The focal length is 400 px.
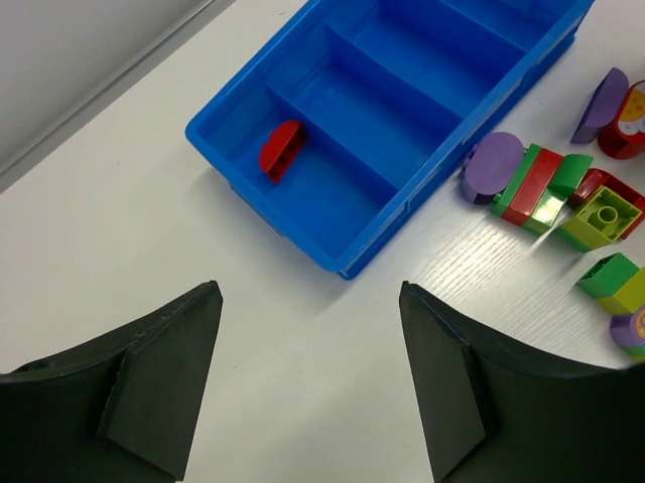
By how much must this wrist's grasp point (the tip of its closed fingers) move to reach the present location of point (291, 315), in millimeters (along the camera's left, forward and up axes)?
(27, 233, -53)

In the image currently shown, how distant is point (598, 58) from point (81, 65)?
1.908 ft

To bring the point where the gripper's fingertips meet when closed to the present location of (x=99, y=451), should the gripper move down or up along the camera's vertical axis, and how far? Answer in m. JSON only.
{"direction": "down", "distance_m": 0.019}

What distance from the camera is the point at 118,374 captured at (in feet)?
0.253

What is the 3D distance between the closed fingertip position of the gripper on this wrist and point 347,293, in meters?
0.232

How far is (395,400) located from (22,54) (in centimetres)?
54.2

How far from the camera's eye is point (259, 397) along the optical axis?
14.57 inches

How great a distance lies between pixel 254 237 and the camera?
40.9cm

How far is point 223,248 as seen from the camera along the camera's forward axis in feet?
1.355

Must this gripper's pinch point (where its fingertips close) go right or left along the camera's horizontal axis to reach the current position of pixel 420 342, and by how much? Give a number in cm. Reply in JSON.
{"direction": "right", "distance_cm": 3.5}

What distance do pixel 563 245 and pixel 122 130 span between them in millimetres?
496

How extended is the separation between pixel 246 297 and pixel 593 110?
361mm

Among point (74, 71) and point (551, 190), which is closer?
point (551, 190)

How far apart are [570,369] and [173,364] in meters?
0.091

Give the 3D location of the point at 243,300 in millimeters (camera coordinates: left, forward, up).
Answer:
(83, 396, -59)

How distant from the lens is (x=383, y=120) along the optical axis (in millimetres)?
407

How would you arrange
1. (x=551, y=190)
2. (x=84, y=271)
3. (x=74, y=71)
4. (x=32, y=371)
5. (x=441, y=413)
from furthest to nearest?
(x=74, y=71)
(x=84, y=271)
(x=551, y=190)
(x=441, y=413)
(x=32, y=371)

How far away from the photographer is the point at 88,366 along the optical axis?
71 millimetres

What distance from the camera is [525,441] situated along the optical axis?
6.1cm

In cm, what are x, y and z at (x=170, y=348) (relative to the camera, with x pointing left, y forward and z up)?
(4.1, 10.3, -2.8)

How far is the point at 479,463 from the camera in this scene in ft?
0.254

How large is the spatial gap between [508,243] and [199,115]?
12.00 inches

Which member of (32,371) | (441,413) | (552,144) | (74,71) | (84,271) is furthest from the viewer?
(74,71)

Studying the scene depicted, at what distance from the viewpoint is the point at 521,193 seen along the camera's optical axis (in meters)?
0.337

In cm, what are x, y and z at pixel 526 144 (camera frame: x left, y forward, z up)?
(-19.3, 37.8, 9.4)

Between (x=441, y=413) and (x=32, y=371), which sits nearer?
(x=32, y=371)

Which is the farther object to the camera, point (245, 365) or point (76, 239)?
point (76, 239)
